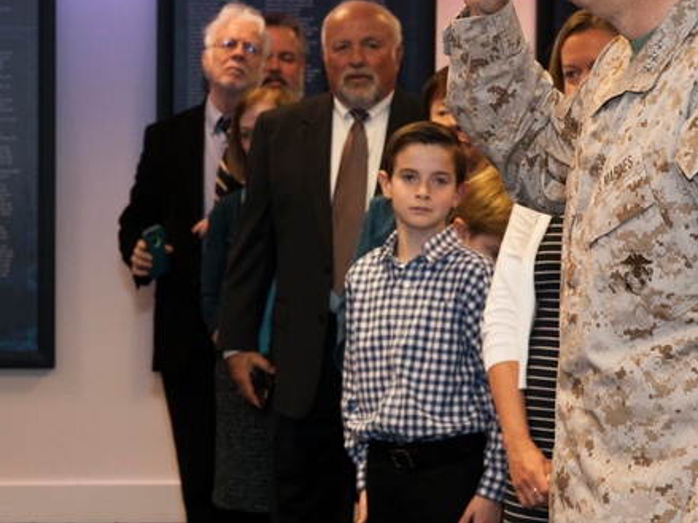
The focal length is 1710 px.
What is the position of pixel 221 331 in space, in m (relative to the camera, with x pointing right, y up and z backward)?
(-0.36, -0.20, -4.87)

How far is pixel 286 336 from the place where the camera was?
4638mm

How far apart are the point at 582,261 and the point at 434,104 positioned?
2.23 m

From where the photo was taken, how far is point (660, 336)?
1.95 m

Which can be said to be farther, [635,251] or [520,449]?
[520,449]

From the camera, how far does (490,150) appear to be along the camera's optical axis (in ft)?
7.78

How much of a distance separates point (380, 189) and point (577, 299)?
2.31m

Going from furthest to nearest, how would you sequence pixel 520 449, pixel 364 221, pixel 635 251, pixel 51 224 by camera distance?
1. pixel 51 224
2. pixel 364 221
3. pixel 520 449
4. pixel 635 251

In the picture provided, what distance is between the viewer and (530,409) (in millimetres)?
3353

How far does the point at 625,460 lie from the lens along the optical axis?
197 cm

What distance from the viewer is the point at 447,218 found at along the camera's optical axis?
3795 mm

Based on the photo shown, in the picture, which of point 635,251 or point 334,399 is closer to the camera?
point 635,251

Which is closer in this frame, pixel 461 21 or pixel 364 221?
pixel 461 21

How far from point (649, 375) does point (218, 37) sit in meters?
3.86

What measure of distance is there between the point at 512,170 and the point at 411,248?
4.48ft

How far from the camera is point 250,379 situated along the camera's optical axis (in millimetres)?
4784

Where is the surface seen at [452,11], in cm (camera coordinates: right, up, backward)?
(44, 105, -721)

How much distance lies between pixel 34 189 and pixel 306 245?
2.66m

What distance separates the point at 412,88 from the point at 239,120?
6.08 feet

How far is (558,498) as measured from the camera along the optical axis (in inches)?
82.2

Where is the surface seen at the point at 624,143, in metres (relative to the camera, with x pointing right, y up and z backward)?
(0.33, 0.14, -2.03)

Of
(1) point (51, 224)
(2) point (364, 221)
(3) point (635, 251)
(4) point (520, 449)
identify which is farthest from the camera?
(1) point (51, 224)

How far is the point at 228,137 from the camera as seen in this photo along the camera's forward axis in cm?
548
